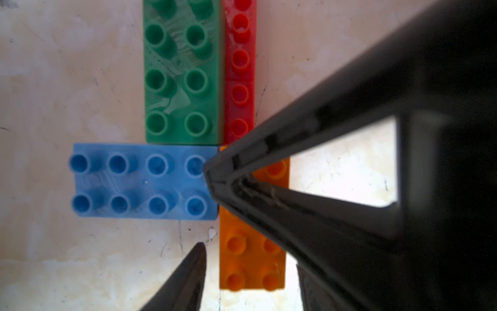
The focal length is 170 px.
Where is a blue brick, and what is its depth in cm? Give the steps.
Position in the image: (132, 180)
Endpoints: (142, 218), (144, 145)
Span in pixels = √((144 − 142)² + (218 − 145)²) = 73 px
Physical span ≈ 3.0 cm
Depth = focal length × physical span / span in pixels = 170 × 3.0 / 73 = 7.0 cm
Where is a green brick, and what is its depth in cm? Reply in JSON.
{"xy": [183, 25], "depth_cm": 7.3}
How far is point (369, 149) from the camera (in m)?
0.114
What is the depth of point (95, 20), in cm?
10.8
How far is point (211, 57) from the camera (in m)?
0.074
